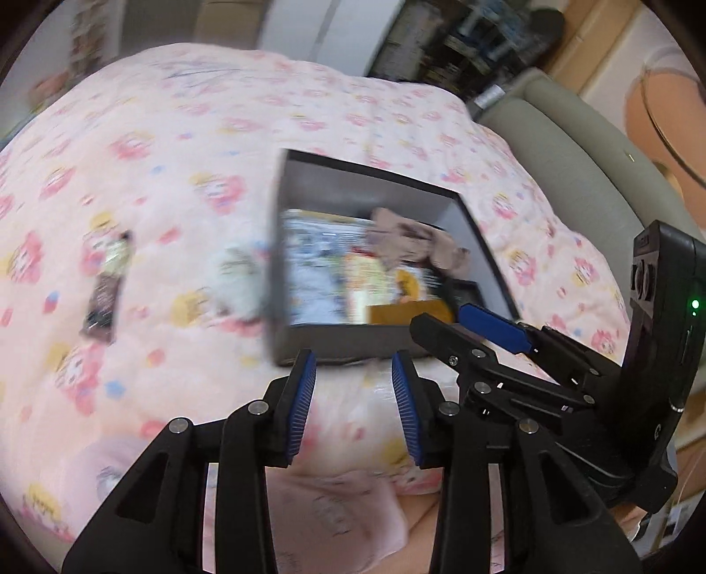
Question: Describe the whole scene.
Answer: A pale bedcover printed with colourful cartoon figures fills much of the view, and an open dark box with a brownish-pink cloth and other items sits on it. A small dark and pale object and a whitish bundle lie to the left of the box, and a grey-green padded piece is on the right. Black gripper parts reach in from the bottom and the right.

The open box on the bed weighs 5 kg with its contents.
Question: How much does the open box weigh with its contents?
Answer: It weighs 5 kg.

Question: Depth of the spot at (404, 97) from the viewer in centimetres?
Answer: 92.2

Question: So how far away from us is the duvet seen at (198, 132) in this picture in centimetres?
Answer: 40.7

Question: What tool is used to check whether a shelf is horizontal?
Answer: A spirit level.

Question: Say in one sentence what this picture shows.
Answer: An open dark box holding assorted items sits on a pale bedcover with a pink cartoon print, with black gripper parts in the foreground.

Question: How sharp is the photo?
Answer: It is rather soft, with blur on the bed and the box.

